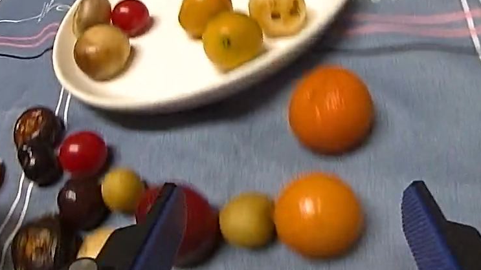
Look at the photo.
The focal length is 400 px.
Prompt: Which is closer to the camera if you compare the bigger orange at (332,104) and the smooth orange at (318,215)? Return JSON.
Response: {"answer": "smooth orange"}

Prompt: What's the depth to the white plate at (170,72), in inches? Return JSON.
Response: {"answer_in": 10.8}

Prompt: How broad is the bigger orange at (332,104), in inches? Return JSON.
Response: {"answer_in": 1.7}

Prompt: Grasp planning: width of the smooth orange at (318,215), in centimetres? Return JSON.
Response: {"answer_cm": 3.7}

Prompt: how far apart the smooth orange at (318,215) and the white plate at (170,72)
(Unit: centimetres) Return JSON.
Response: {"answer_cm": 16.8}

